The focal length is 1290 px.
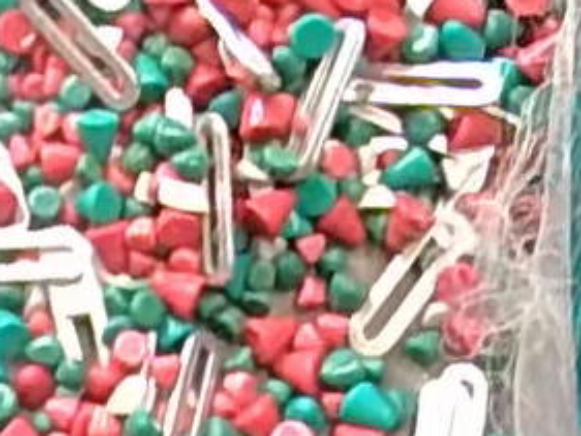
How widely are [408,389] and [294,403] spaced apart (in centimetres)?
3.7

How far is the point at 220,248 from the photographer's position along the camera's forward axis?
413 mm

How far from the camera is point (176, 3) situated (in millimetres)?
420

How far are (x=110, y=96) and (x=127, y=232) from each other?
0.148 ft

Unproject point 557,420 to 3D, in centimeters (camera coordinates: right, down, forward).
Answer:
(7.6, 5.8, 37.4)

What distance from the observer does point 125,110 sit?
41.9cm

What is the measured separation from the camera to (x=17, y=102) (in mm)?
434

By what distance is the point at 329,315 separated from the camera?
419 mm

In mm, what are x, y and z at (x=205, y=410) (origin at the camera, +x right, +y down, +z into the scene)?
(-27, 61, 409)

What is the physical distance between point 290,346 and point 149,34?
11.2 cm

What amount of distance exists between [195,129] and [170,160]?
0.52 inches

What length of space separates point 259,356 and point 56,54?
12.1 centimetres

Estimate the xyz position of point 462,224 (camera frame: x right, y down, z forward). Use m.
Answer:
(0.055, 0.002, 0.421)

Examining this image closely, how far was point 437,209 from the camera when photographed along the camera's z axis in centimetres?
42.2

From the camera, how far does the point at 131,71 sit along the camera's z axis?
16.45 inches

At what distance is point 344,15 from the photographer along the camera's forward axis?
41.8cm

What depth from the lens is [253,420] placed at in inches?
16.11
